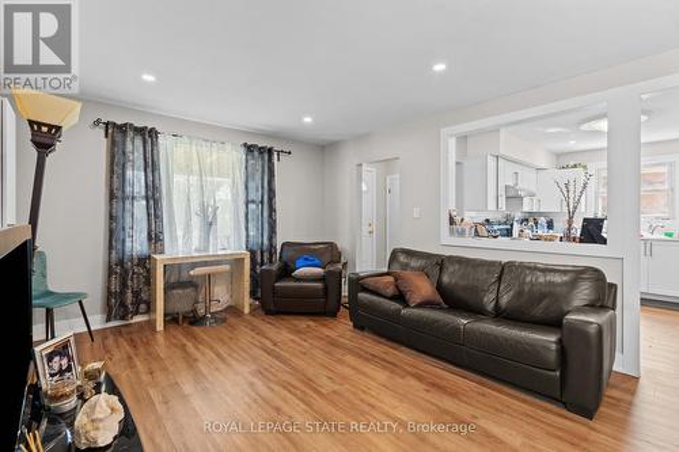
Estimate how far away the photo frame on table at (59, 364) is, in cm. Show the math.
Edge pixels: (63, 335), (75, 382)
Real size ≈ 19.3 cm
Size in pixels = sqrt((75 - 63)^2 + (382 - 335)^2) = 49 px
Focal length ≈ 330 px
Depth = focal length * real size / size in pixels = 330 * 19.3 / 49 = 130.0 cm
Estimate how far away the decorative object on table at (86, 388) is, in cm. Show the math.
Edge pixels: (85, 378), (85, 400)
Real size ≈ 8.8 cm
Size in pixels = 400 - 378 = 22 px
Depth = focal length * real size / size in pixels = 330 * 8.8 / 22 = 132.0 cm
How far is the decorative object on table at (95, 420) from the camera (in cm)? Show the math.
Edge pixels: (99, 393), (99, 448)
Real size ≈ 17.0 cm
Size in pixels = 448 - 393 = 55 px
Depth = focal length * real size / size in pixels = 330 * 17.0 / 55 = 102.0 cm
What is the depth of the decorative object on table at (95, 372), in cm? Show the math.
Edge pixels: (82, 371), (104, 371)
Real size ≈ 9.6 cm
Size in pixels = 104 - 82 = 22 px
Depth = focal length * real size / size in pixels = 330 * 9.6 / 22 = 144.0 cm
